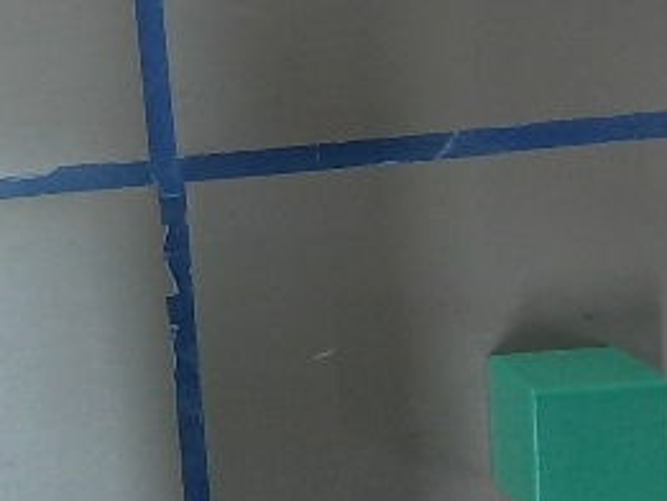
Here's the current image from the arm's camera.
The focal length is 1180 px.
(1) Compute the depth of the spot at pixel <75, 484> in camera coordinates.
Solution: 44.1cm
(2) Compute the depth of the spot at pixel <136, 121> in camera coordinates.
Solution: 42.4cm
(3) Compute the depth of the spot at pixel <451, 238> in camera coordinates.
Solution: 45.1cm
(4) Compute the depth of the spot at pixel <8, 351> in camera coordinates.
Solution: 42.9cm
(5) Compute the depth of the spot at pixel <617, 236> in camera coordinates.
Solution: 46.1cm
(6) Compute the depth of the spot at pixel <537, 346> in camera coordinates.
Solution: 46.3cm
